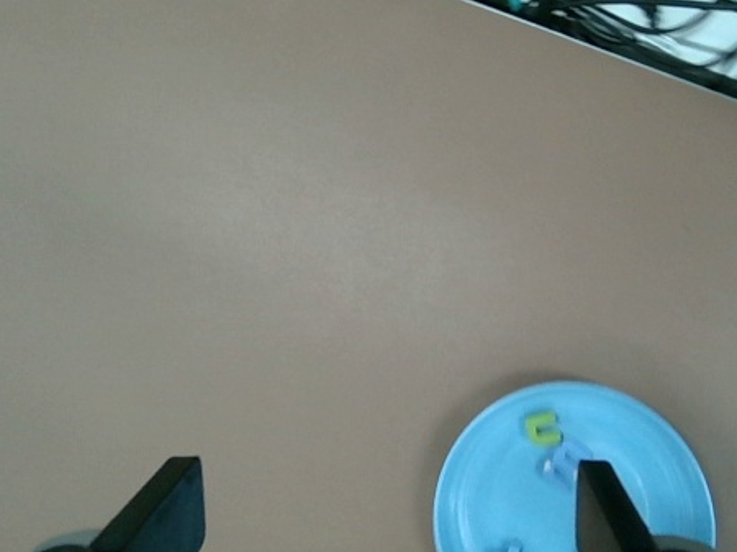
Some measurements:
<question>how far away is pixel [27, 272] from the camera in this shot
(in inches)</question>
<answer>23.2in.</answer>
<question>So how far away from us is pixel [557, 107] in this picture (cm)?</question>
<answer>49.8cm.</answer>
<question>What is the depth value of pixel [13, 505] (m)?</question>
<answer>0.574m.</answer>
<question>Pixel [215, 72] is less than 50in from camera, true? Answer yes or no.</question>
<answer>Yes.</answer>
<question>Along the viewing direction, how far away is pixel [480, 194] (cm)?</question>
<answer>50.6cm.</answer>
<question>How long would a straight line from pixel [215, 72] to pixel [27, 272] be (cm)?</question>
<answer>24.3cm.</answer>
